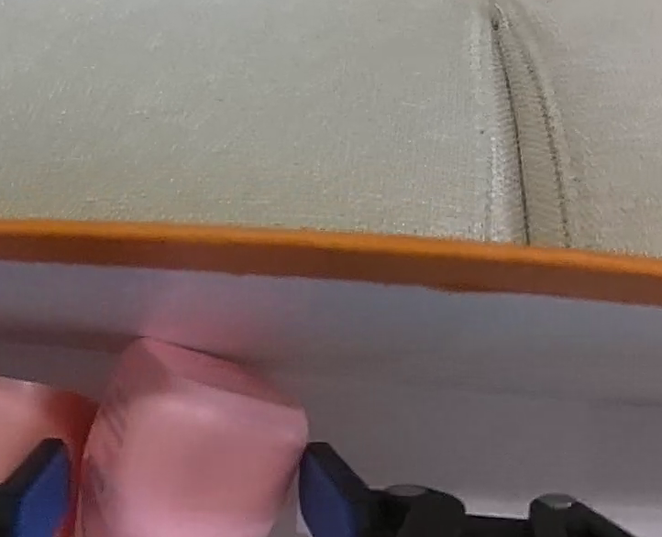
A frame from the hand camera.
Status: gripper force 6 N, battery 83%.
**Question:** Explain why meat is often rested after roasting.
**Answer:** Resting lets the juices settle back through the meat, so less runs out when it is carved.

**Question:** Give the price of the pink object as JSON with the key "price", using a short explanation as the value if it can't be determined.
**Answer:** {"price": "can't tell from the photo"}

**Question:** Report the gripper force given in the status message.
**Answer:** 6 N

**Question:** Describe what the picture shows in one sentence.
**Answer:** A close-up shows a pink object and part of a reddish one beside black and blue gripper fingers, inside a pale container with an orange rim, with light seamed fabric beyond it.

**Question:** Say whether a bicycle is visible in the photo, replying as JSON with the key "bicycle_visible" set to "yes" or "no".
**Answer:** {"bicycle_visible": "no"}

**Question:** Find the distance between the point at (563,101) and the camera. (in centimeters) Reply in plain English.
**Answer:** 22.8 centimeters.

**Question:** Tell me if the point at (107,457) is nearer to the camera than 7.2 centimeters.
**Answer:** no

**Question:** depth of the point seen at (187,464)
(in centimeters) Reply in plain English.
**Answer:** That's 11.5 centimeters.

